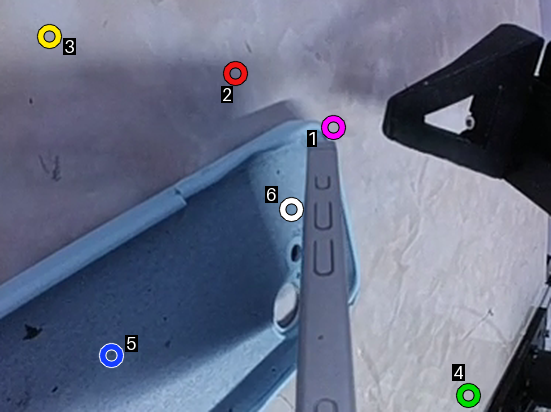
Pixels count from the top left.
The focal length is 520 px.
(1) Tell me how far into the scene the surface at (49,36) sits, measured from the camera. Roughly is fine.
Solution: The surface at (49,36) has a depth from the camera of 108 millimetres.
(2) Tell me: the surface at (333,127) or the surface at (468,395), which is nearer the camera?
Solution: For the surface at (333,127) versus the surface at (468,395), closer to the camera is the surface at (333,127).
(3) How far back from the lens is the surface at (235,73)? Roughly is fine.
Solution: The distance between the camera and the surface at (235,73) comes out to 156 millimetres.
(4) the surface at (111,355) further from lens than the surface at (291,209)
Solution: no
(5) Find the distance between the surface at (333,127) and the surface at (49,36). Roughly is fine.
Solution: The distance of the surface at (333,127) from the surface at (49,36) is about 116 millimetres.
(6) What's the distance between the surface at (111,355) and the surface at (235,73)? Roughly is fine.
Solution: The distance separating the surface at (111,355) and the surface at (235,73) is roughly 89 millimetres.
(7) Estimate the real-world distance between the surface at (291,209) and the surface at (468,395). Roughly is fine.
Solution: The actual distance between the surface at (291,209) and the surface at (468,395) is close to 282 millimetres.
